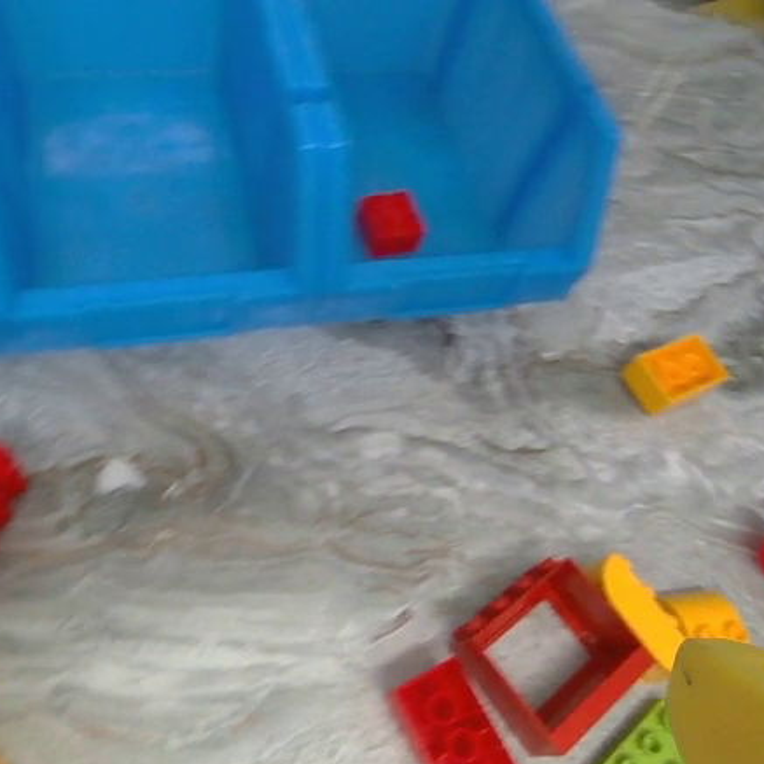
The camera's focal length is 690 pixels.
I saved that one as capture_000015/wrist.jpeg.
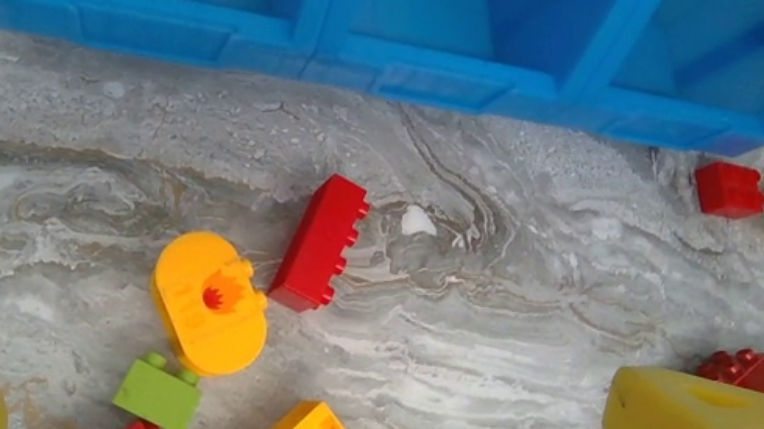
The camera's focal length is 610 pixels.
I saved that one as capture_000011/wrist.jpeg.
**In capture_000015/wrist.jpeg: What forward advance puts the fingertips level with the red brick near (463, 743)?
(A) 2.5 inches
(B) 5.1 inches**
B

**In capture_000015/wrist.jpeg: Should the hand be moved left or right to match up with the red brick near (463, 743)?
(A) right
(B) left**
A

